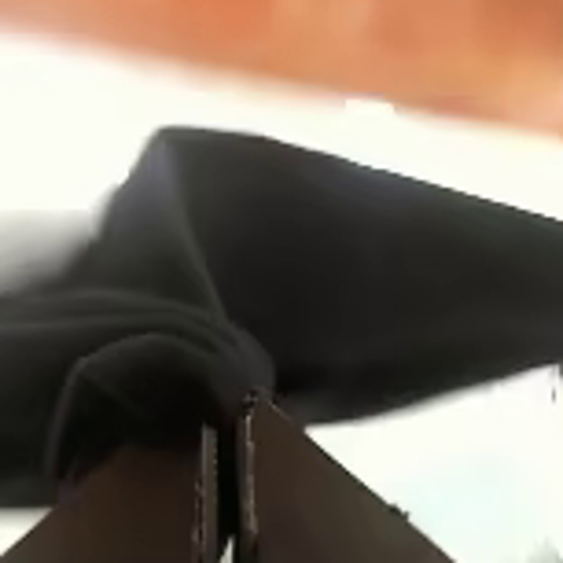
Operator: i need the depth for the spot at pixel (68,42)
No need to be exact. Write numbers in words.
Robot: seven hundred sixteen millimetres
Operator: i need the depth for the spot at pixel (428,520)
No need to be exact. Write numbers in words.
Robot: seven hundred eighty-five millimetres
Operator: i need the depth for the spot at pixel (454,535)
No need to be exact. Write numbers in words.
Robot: eight hundred two millimetres
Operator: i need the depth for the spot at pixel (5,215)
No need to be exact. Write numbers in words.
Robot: six hundred ten millimetres
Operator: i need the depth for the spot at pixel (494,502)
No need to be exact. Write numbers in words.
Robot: eight hundred sixty millimetres
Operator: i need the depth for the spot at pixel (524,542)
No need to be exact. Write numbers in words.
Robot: eight hundred sixty-four millimetres
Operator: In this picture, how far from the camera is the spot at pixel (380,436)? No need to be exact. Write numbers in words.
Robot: seven hundred eighty-eight millimetres
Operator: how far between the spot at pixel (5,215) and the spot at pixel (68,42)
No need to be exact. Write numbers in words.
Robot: one hundred eighty-four millimetres
